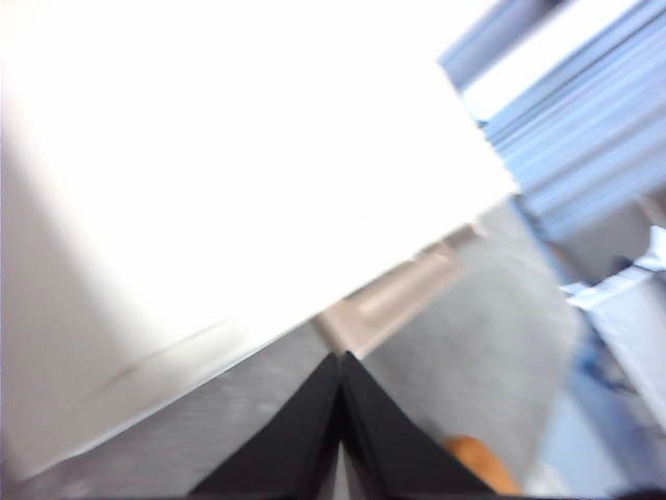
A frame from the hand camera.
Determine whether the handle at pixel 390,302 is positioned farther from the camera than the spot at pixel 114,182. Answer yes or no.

yes

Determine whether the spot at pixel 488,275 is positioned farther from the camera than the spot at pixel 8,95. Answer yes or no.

yes

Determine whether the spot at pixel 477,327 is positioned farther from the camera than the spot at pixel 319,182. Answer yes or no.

yes

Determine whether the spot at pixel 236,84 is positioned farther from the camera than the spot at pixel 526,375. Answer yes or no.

no

